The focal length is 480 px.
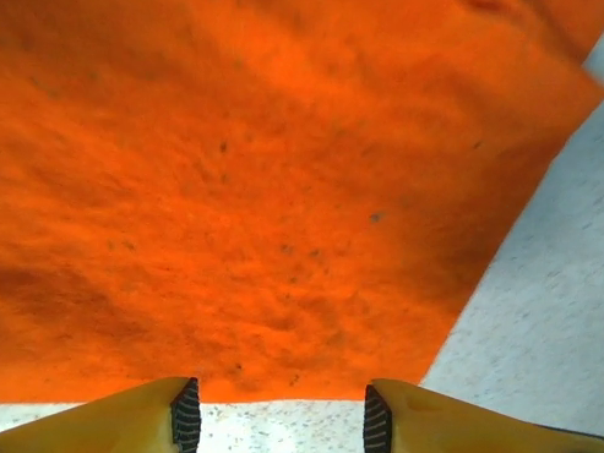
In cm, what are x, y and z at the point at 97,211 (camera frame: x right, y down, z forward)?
(-6.5, -0.5, 14.9)

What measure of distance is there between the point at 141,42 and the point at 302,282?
0.116 m

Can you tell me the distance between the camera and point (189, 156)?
15.7 cm

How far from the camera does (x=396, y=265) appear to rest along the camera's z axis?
23.3 cm

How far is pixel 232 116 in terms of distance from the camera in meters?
0.159

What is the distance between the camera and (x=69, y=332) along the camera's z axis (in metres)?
0.156

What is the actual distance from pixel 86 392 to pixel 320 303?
10.4 centimetres

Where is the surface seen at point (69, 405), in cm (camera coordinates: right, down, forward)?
(-8.5, 6.6, 16.8)

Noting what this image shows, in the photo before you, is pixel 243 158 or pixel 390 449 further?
pixel 243 158

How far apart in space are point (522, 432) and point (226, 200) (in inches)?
4.90

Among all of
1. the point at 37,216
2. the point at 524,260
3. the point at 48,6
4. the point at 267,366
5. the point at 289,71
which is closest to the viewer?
the point at 48,6

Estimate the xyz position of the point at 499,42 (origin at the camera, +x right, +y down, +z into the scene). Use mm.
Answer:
(81, -76, 200)

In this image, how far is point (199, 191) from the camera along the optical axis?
0.540 feet

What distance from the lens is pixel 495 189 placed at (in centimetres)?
24.5

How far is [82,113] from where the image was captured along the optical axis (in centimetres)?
13.3

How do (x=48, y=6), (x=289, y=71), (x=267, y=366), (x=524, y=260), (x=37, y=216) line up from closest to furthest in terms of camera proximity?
(x=48, y=6) < (x=37, y=216) < (x=289, y=71) < (x=267, y=366) < (x=524, y=260)

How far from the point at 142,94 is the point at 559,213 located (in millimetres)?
249

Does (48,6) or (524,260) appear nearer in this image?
(48,6)

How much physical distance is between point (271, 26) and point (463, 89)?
0.095 metres

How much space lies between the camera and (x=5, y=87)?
0.120m

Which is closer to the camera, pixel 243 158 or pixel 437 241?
pixel 243 158

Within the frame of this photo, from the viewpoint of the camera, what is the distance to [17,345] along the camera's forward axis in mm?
148

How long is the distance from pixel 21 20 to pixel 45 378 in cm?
11.5
